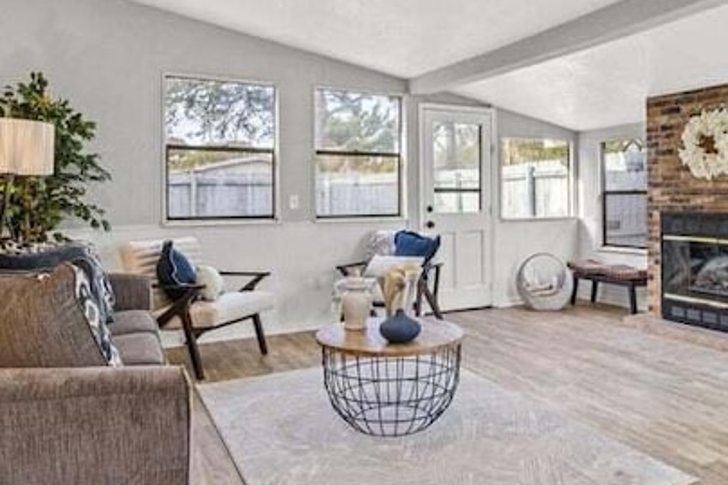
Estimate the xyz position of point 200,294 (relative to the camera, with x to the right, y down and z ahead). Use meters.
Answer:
(-1.04, 0.33, 4.27)

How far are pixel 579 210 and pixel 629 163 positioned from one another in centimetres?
83

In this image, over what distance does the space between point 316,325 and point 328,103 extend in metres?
1.92

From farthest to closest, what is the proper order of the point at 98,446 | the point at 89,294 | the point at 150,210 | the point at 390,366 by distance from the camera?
the point at 150,210 → the point at 390,366 → the point at 89,294 → the point at 98,446

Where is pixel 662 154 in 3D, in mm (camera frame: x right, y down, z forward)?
(2461, -724, 4796)

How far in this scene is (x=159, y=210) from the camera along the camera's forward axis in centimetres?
490

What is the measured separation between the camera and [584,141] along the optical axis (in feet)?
21.1

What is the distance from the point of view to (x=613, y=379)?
12.1 ft

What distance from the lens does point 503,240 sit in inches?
244

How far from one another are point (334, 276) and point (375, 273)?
69 cm

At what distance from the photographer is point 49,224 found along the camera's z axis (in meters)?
4.22

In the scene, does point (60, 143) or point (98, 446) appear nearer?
point (98, 446)

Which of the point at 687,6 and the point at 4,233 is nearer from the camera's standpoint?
the point at 687,6

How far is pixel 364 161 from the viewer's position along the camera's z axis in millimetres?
5612

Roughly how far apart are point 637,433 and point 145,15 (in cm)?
436

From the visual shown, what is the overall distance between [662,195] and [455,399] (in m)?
2.71

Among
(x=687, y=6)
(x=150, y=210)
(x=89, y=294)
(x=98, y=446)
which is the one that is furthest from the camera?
(x=150, y=210)

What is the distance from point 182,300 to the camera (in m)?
3.98

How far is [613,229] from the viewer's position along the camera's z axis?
6197 millimetres

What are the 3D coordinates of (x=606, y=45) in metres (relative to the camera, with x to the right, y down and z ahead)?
(1.60, -1.30, 3.84)

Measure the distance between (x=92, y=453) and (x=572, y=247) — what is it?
5977mm

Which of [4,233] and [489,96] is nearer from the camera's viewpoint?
[4,233]

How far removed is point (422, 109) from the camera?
5742mm
